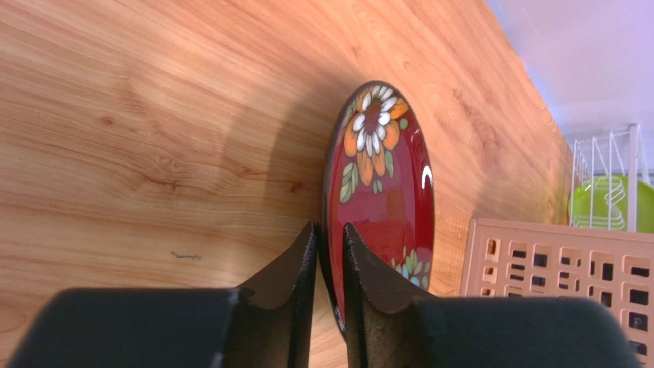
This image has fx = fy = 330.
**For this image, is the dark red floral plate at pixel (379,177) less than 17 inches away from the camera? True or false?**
True.

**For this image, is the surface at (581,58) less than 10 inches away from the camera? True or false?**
False.

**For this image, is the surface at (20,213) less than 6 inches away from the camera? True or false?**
True.

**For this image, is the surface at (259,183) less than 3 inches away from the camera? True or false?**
False.

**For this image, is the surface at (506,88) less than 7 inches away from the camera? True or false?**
False.

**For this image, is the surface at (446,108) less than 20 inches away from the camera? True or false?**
True.

